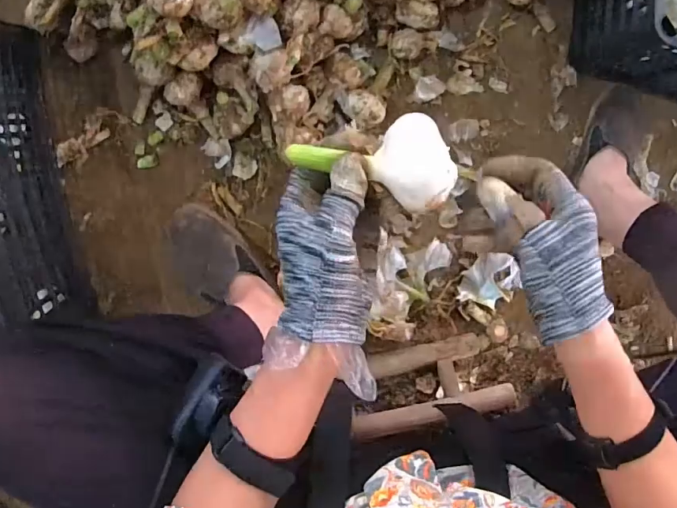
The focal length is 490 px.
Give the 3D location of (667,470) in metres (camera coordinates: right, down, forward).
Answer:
(0.237, 0.165, 0.270)

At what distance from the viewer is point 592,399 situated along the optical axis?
290 millimetres

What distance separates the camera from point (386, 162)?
0.296 metres

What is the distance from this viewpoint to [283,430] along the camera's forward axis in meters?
0.302

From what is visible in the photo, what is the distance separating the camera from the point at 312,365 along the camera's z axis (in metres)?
0.299

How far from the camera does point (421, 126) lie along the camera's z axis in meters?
0.292

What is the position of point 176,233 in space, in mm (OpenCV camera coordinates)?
(-222, -28, 634)

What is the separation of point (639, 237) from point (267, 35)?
1.625ft

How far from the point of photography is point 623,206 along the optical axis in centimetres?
50.3

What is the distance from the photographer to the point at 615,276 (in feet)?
2.187

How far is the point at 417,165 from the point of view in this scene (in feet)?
0.942

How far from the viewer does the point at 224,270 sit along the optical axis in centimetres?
60.2

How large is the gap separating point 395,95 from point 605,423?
47.4 centimetres

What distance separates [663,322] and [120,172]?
892mm

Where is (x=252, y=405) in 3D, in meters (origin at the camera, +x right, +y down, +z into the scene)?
(-0.057, 0.097, 0.300)

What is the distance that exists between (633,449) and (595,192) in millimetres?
366
